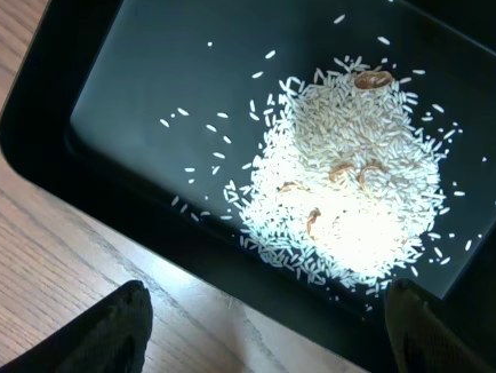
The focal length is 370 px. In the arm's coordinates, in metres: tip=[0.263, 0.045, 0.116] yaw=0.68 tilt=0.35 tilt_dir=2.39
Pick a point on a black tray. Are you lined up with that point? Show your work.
Black tray: at (257, 7)
Spot straight below the gripper: (273, 202)
Gap right in the image ≈ -0.011 m
Gap up in the image ≈ 0.109 m
Image right, in the arm's axes = (cos(yaw), sin(yaw)) = (cos(0.68), sin(0.68)) = (0.778, 0.629)
Image up, in the arm's axes = (-sin(yaw), cos(yaw)) = (-0.629, 0.778)
Move = gap right * image right + gap up * image up = -0.011 * (0.778, 0.629) + 0.109 * (-0.629, 0.778) = (-0.077, 0.078) m
New position = tip + move = (0.263, 0.045) + (-0.077, 0.078) = (0.186, 0.123) m
Length of the move = sqrt((-0.077)^2 + 0.078^2) = 0.110 m
Lined up (within 0.02 m)? 0.110 >= 0.02, so no
